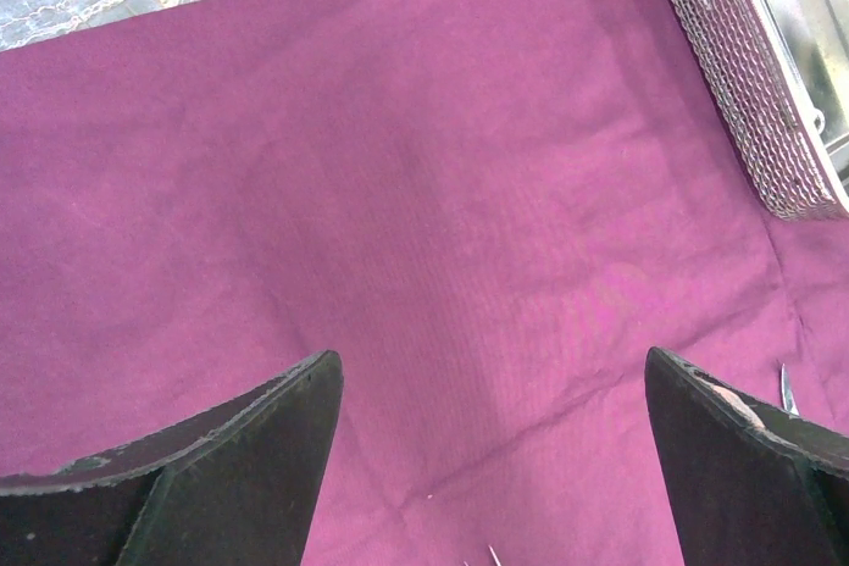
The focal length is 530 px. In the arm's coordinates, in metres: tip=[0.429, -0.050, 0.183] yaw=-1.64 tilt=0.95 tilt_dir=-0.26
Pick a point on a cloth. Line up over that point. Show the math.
Cloth: at (422, 186)
Spot straight below the gripper: (421, 338)
Gap right in the picture ≈ 0.000 m
Gap up in the picture ≈ 0.090 m
Picture right, in the arm's axes = (cos(yaw), sin(yaw)) = (cos(-1.64), sin(-1.64)) = (-0.069, -0.998)
Picture up, in the arm's axes = (-sin(yaw), cos(yaw)) = (0.998, -0.069)
Move = gap right × picture right + gap up × picture up = 0.000 × (-0.069, -0.998) + 0.090 × (0.998, -0.069) = (0.090, -0.006) m
Target = tip + move = (0.429, -0.050) + (0.090, -0.006) = (0.519, -0.056) m
Distance to move = √(0.090² + (-0.006)²) = 0.090 m
Lined up before moving (within 0.02 m)? 0.090 ≥ 0.02, so no
